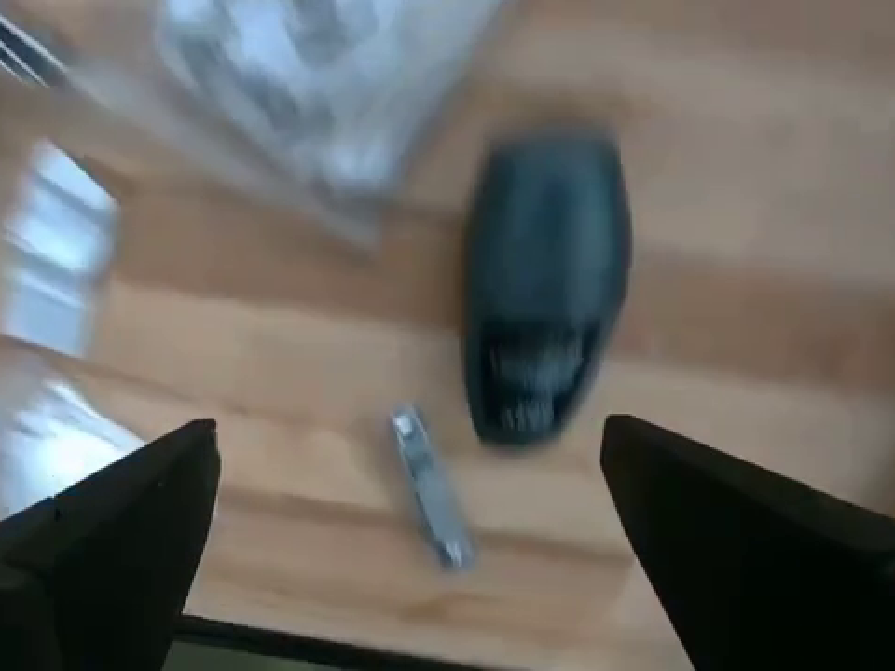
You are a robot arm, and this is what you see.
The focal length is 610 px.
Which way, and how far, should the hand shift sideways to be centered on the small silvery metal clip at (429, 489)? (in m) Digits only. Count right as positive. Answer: 0.015
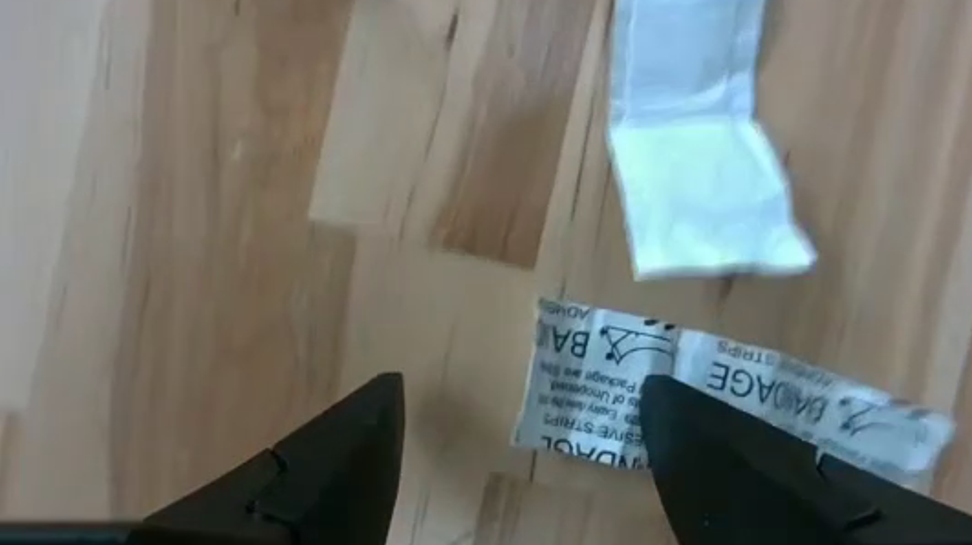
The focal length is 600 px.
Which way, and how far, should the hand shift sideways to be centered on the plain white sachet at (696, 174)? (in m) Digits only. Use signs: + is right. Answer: 0.031
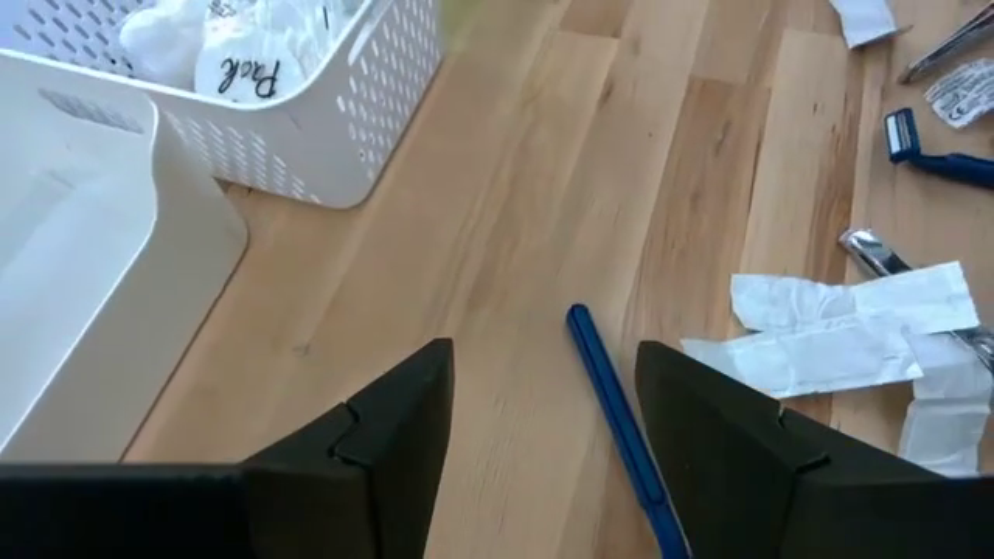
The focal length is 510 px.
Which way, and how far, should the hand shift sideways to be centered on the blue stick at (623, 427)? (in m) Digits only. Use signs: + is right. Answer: 0.038
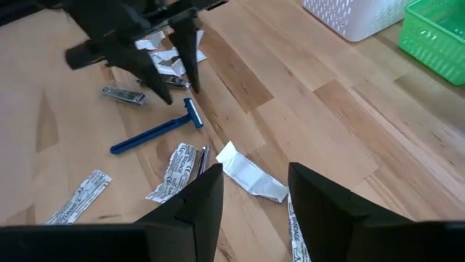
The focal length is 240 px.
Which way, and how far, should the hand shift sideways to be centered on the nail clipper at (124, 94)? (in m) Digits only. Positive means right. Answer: -0.165
